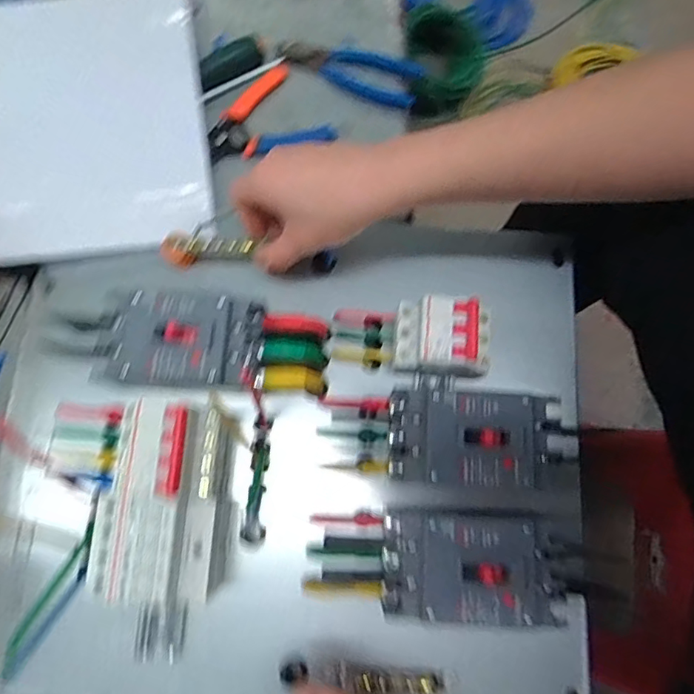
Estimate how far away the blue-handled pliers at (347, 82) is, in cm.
56.3
